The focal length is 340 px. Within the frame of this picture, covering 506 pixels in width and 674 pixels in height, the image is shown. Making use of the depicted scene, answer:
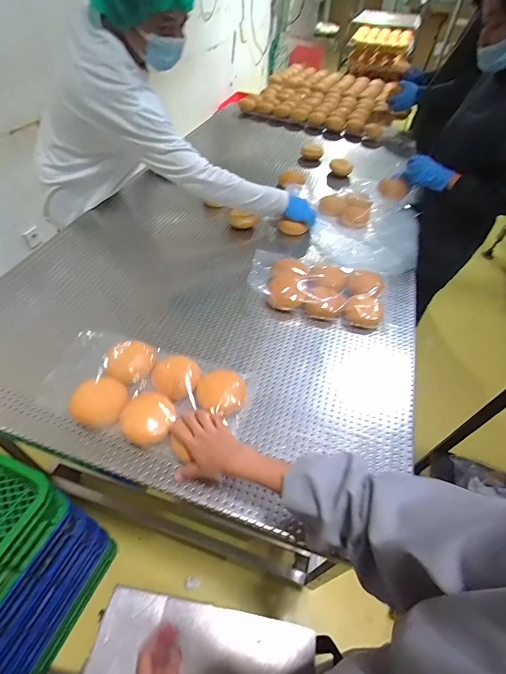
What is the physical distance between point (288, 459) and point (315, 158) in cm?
147.9

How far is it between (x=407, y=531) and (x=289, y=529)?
25.2 centimetres

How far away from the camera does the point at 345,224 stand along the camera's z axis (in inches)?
45.59

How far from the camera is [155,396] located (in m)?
0.64

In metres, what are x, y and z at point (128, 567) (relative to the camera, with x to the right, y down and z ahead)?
(-0.442, 0.820, 1.211)

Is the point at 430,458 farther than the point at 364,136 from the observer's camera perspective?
No

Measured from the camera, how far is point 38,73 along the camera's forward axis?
1.44 metres

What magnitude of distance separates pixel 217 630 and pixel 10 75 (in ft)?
6.51

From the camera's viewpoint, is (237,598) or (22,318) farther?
(237,598)

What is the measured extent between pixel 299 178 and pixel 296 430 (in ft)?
3.93

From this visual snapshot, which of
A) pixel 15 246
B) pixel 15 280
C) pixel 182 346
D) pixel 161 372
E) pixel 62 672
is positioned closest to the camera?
pixel 161 372

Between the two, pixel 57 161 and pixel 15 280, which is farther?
pixel 57 161

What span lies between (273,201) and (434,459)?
108.0 cm

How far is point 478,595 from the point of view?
25.4 cm

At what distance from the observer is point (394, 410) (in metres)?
0.69

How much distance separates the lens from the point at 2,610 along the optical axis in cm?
72.1

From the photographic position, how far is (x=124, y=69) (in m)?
0.85

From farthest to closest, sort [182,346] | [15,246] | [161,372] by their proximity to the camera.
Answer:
[15,246] > [182,346] > [161,372]

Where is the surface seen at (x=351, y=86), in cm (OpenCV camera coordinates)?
(67.4, -171.4, 232.9)

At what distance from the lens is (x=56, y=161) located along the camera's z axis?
41.97 inches

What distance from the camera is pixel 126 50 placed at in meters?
0.84

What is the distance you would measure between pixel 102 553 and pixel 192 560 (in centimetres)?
34.9

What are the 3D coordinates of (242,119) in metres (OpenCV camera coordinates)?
(-0.064, -1.342, 2.096)
